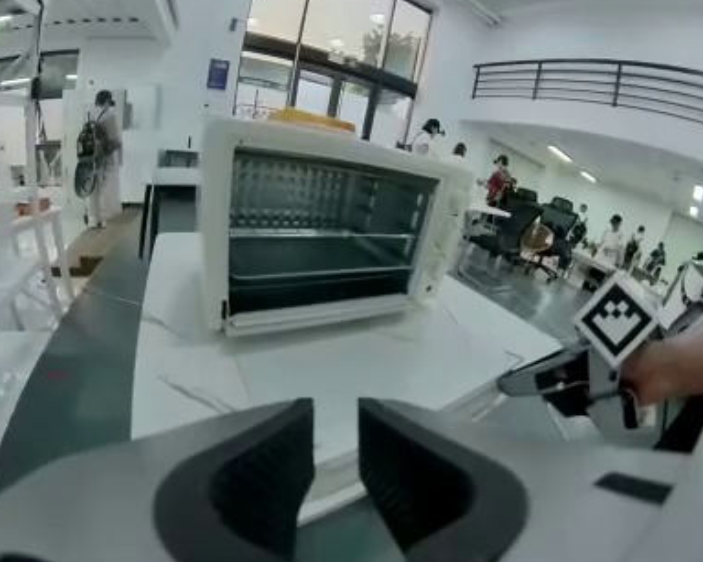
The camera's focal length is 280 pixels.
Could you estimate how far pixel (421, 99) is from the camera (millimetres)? Close to 4752 mm.
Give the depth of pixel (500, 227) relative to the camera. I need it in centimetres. About 272.9 cm.
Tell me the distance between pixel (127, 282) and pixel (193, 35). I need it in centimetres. Straight line: 368.0 cm.
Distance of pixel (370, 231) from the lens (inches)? About 22.2 in from the camera.
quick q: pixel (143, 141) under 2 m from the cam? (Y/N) N.
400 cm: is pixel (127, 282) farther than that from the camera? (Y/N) N.
